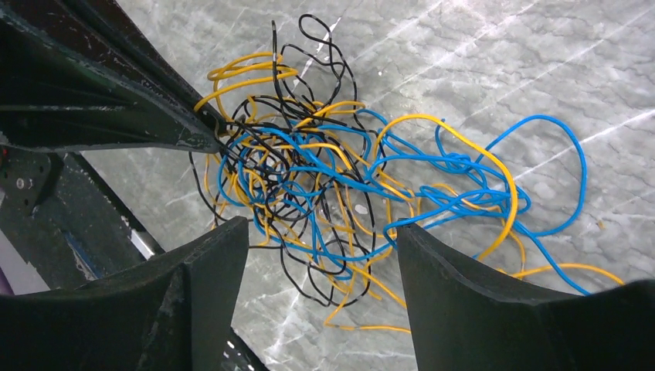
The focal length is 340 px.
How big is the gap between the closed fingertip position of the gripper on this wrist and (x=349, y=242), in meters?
0.07

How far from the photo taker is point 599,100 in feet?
0.53

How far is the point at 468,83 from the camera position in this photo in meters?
0.18

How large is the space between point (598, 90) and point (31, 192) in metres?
0.45

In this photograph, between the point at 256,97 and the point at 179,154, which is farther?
the point at 179,154

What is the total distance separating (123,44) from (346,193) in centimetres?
13.4

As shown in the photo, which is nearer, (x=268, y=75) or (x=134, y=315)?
(x=134, y=315)

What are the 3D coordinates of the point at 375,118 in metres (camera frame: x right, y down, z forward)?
(0.025, -0.039, 0.201)

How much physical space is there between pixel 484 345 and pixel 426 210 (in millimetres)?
133

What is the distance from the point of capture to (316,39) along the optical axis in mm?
213

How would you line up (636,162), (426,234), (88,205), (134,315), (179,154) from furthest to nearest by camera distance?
(88,205), (179,154), (636,162), (426,234), (134,315)

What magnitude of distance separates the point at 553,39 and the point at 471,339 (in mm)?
165

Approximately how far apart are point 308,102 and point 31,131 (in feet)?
0.44

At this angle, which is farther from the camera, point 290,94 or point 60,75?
point 290,94

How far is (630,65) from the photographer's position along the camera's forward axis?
0.511ft

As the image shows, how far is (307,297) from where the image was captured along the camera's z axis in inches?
8.77

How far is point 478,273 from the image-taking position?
0.08 meters

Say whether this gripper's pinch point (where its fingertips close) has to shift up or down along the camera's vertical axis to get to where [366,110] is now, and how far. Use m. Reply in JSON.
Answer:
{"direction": "up", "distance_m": 0.063}

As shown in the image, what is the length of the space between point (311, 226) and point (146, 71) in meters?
0.13

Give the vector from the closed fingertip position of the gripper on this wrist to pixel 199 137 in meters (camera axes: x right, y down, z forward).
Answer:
(-0.055, -0.040, 0.003)

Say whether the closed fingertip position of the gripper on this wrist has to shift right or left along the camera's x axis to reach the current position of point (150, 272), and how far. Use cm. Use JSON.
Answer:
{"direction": "left", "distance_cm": 4.0}

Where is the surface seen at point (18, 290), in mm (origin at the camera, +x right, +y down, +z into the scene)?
(-322, 109, 340)

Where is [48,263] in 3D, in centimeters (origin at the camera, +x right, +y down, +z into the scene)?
(-27.2, 7.6, 31.6)

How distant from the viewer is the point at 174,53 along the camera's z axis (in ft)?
0.84

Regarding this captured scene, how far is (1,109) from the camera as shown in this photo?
119mm

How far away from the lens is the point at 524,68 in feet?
0.56

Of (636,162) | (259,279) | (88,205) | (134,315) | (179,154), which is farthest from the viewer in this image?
(88,205)
